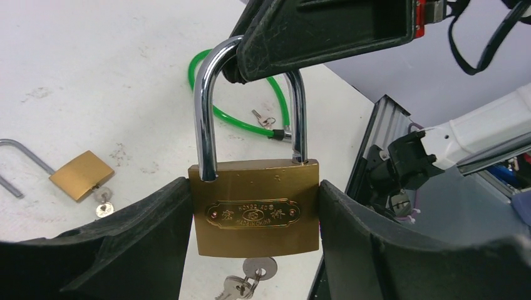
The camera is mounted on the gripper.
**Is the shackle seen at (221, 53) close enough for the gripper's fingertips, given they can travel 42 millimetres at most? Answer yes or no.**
no

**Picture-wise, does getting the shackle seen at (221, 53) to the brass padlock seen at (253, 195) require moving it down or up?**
down

